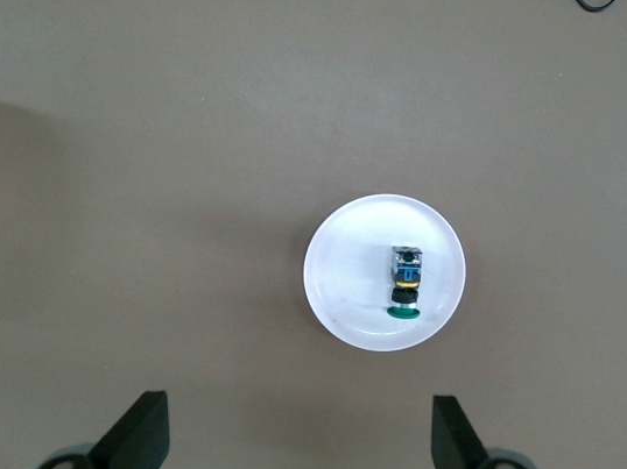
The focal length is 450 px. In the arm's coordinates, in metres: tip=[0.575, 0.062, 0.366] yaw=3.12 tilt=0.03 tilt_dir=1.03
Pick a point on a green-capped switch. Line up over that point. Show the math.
Green-capped switch: pixel (403, 281)
Spot straight below the gripper: (326, 247)
Offset right in the image ≈ 0.087 m
Offset up in the image ≈ -0.033 m
Image right, in the arm's axes = (cos(yaw), sin(yaw)) = (cos(3.12), sin(3.12)) = (-1.000, 0.022)
Image up, in the arm's axes = (-sin(yaw), cos(yaw)) = (-0.022, -1.000)
Move = offset right * image right + offset up * image up = 0.087 * (-1.000, 0.022) + (-0.033) * (-0.022, -1.000) = (-0.086, 0.035) m
Target = tip + move = (0.575, 0.062) + (-0.086, 0.035) = (0.489, 0.097) m
Length of the move = sqrt((-0.086)^2 + 0.035^2) = 0.093 m
Lined up before the move (within 0.02 m)? 0.093 >= 0.02, so no
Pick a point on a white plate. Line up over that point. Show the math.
White plate: pixel (343, 288)
Spot straight below the gripper: (326, 247)
Offset right in the image ≈ 0.020 m
Offset up in the image ≈ -0.049 m
Image right, in the arm's axes = (cos(yaw), sin(yaw)) = (cos(3.12), sin(3.12)) = (-1.000, 0.022)
Image up, in the arm's axes = (-sin(yaw), cos(yaw)) = (-0.022, -1.000)
Move = offset right * image right + offset up * image up = 0.020 * (-1.000, 0.022) + (-0.049) * (-0.022, -1.000) = (-0.019, 0.049) m
Target = tip + move = (0.575, 0.062) + (-0.019, 0.049) = (0.556, 0.111) m
Length of the move = sqrt((-0.019)^2 + 0.049^2) = 0.053 m
Lined up before the move (within 0.02 m)? 0.053 >= 0.02, so no
